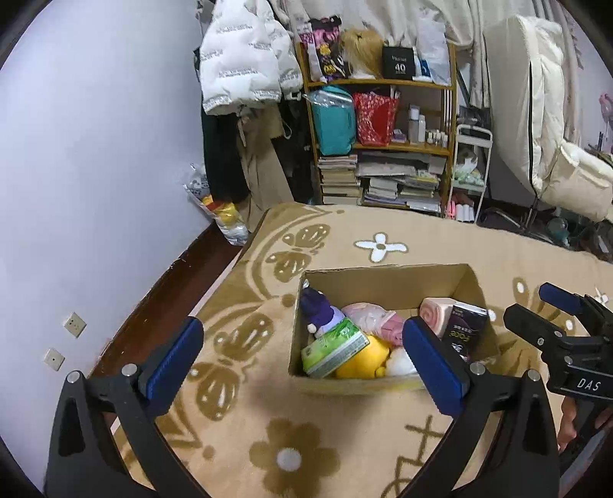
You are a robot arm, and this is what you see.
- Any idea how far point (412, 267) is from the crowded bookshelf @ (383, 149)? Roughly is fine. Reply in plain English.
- I'd say 0.93 m.
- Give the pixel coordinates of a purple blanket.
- I can't answer that: there isn't a purple blanket in the photo.
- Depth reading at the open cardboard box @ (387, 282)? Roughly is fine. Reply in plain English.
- Roughly 0.31 m from the viewpoint.
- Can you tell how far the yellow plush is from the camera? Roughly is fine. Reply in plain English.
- Estimated at 0.25 m.
